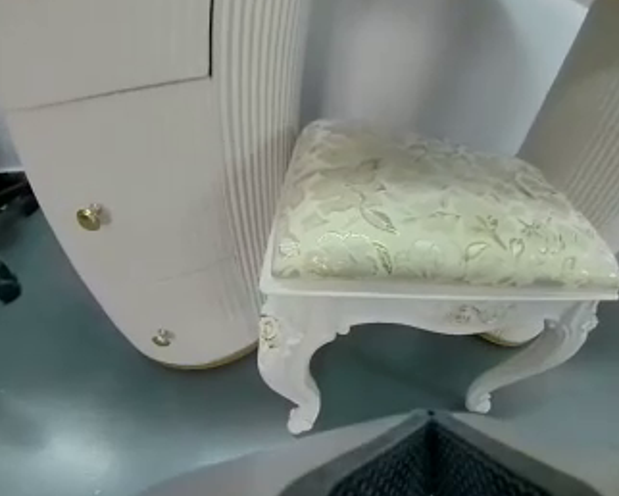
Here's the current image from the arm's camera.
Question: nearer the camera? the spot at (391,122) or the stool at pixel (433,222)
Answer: The stool at pixel (433,222).

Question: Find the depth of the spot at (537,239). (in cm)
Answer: About 19.2 cm.

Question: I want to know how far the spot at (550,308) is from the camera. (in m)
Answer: About 0.207 m.

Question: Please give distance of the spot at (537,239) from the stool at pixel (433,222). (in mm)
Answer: About 101 mm.

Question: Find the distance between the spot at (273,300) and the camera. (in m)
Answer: About 0.216 m.

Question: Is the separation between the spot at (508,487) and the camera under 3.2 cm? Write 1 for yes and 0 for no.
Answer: 0

